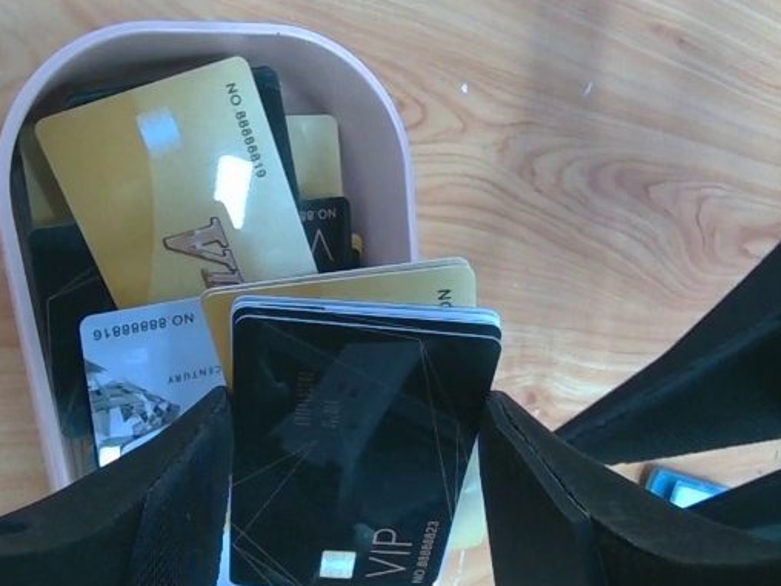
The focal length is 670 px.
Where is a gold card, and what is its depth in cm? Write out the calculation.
Location: (163, 157)
Endpoints: (80, 228), (280, 161)
Span in the image = √((280 - 80)² + (228 - 161)²) = 211 px
Physical span ≈ 5.3 cm
Distance = focal length · physical span / span in the image = 670 · 5.3 / 211 = 16.8 cm
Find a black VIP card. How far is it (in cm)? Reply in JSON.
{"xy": [363, 383], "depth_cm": 13.7}
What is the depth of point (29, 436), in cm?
18.2
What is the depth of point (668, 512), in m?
0.08
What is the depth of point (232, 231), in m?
0.17
